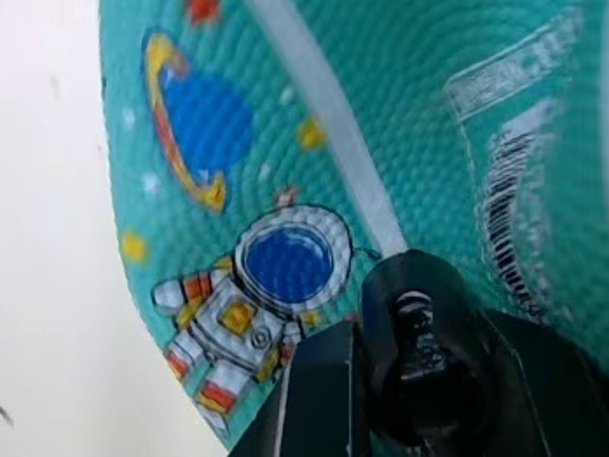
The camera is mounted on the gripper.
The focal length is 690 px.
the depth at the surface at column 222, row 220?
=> 9.7 centimetres.
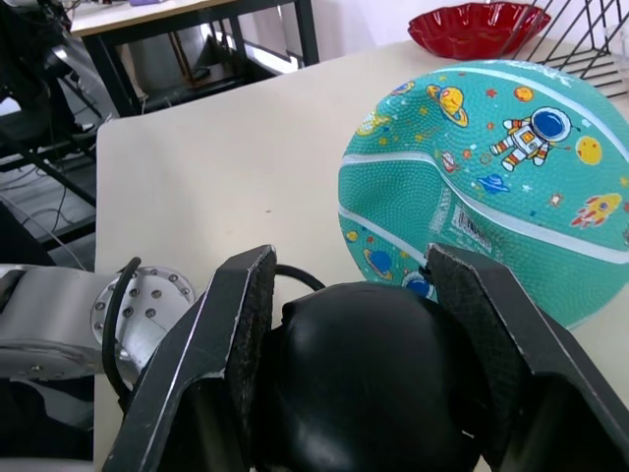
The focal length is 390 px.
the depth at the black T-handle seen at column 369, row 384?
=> 6.4 centimetres.
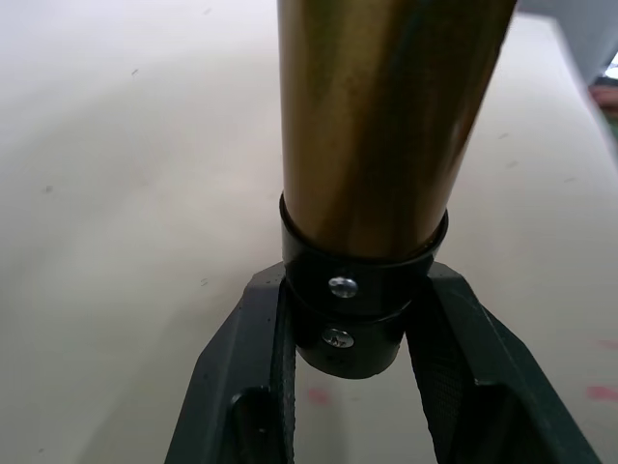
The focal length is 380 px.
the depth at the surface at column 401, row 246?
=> 6.3 centimetres.
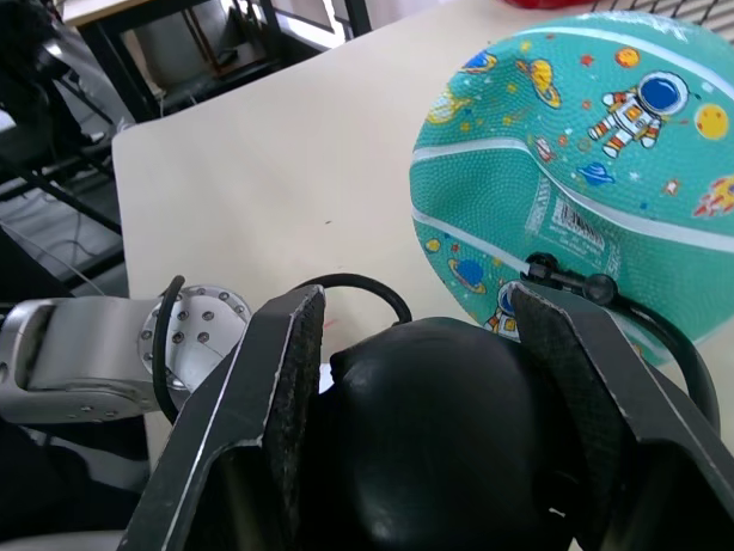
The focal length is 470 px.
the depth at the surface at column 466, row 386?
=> 7.3 centimetres.
